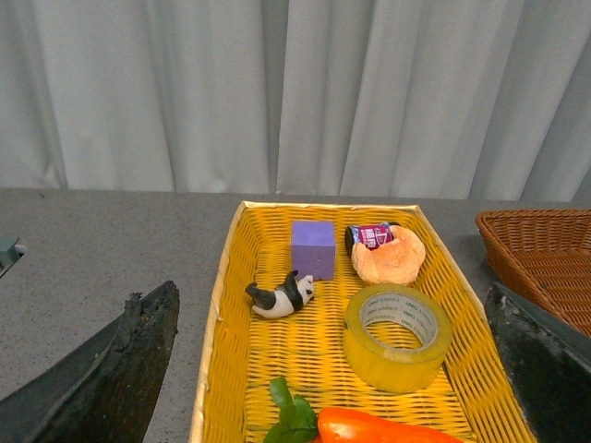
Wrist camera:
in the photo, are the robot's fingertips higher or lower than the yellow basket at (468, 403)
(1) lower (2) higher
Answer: (2) higher
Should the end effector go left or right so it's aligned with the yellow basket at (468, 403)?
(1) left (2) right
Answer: (2) right
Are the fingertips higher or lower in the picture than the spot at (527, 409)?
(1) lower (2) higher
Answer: (2) higher
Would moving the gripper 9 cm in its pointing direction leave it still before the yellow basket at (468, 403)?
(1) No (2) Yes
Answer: (2) Yes
